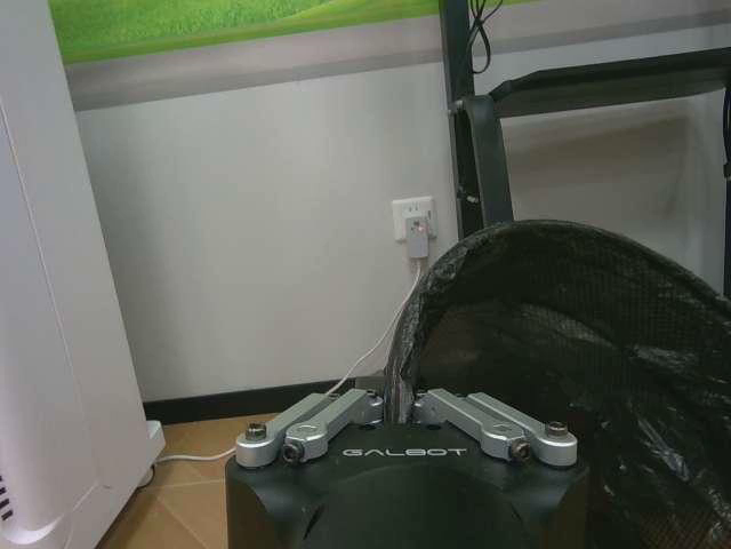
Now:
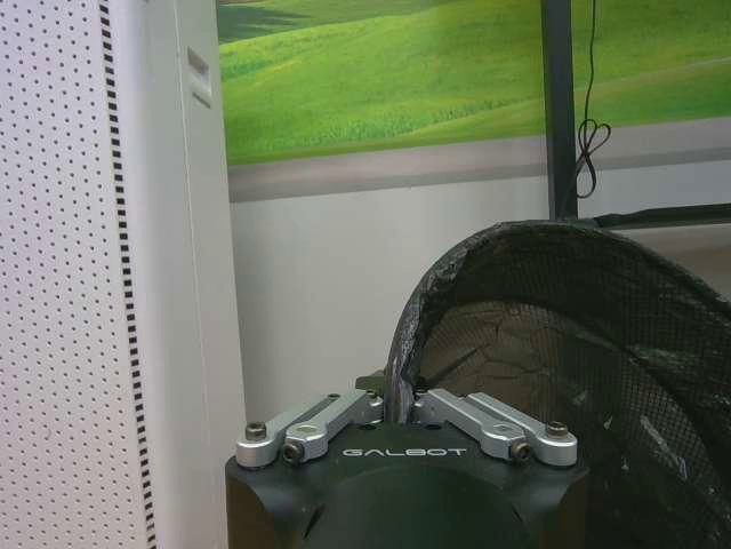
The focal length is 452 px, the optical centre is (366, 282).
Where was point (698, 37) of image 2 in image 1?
out of view
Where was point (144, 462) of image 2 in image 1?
out of view
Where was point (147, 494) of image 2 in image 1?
out of view
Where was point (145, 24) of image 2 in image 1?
out of view
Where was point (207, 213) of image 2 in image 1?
[33, 98]
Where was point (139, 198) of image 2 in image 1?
out of view
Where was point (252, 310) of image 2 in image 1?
[135, 233]
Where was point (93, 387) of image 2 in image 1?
out of view
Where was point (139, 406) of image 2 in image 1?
out of view
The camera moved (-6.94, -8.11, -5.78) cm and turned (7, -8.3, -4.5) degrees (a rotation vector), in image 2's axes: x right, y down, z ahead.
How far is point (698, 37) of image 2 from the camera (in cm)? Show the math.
In image 1: out of view, so can't triangulate
Estimated depth ≈ 87.8 cm
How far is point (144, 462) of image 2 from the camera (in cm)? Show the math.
In image 1: out of view, so can't triangulate
Estimated depth ≈ 55.6 cm
